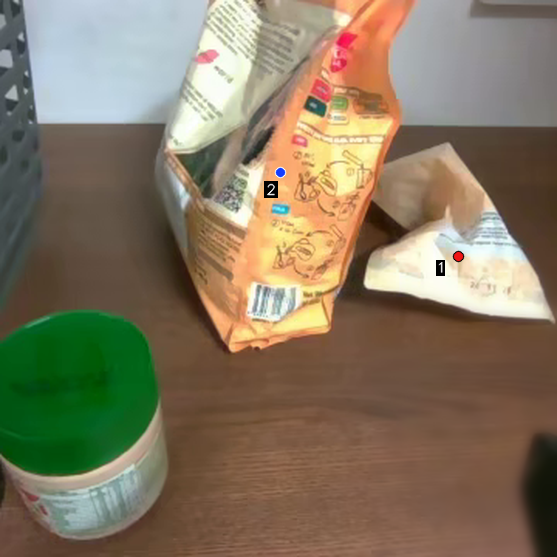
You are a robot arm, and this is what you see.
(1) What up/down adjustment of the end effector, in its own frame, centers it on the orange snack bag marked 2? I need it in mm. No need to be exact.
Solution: up by 12 millimetres
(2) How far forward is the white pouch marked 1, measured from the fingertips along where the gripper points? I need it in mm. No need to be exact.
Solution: roughly 236 millimetres
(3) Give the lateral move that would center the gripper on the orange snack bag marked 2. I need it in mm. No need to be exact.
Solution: right by 6 millimetres
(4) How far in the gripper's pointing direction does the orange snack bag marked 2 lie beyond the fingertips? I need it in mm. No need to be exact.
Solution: roughly 190 millimetres
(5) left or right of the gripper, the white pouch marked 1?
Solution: right
